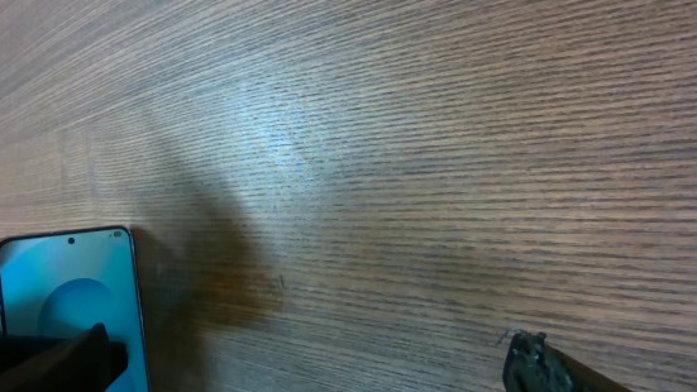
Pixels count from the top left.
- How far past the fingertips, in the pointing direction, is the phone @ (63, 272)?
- Approx. 0.076m
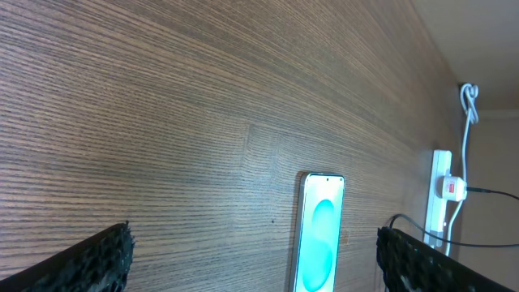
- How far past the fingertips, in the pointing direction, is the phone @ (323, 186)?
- Approx. 0.150m
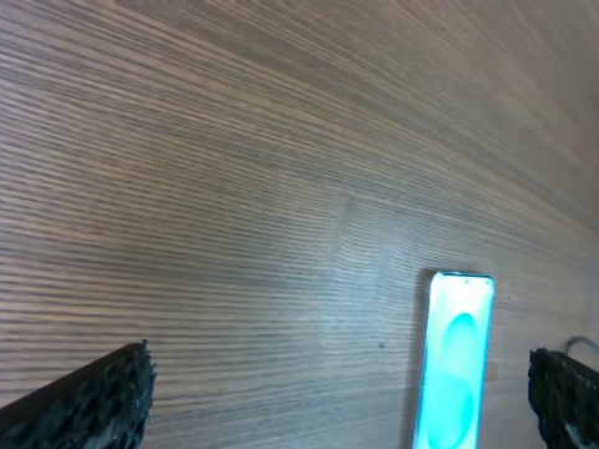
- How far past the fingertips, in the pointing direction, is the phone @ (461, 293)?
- Approx. 0.147m
